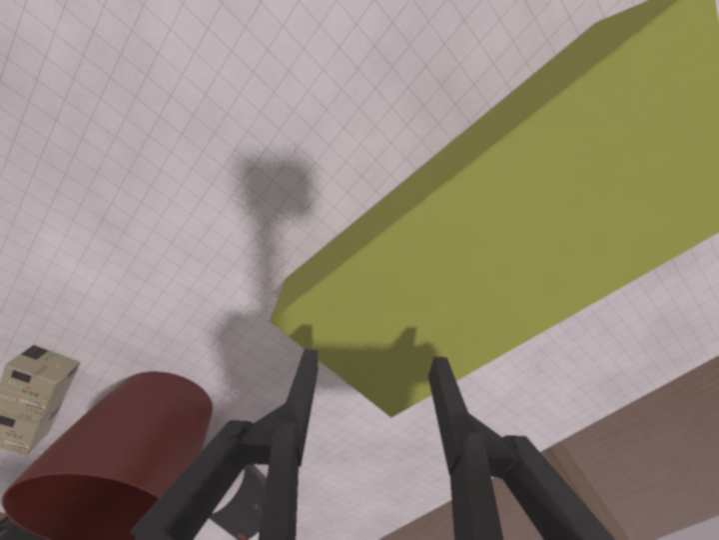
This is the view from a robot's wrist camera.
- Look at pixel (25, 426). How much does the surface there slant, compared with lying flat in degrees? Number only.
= 0
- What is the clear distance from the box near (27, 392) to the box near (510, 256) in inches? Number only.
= 7
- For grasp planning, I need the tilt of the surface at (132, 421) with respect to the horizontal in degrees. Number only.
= 84
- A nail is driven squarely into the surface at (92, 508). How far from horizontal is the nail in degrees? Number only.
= 4
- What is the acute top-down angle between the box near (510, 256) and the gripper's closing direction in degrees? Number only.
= 43
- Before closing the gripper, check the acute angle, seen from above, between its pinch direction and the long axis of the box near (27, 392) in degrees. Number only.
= 56
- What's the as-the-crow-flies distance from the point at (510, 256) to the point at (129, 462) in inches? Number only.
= 9
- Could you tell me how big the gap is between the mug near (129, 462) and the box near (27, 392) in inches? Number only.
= 1
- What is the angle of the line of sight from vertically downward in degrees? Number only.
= 27
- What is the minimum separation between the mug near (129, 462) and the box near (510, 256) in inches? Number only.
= 5
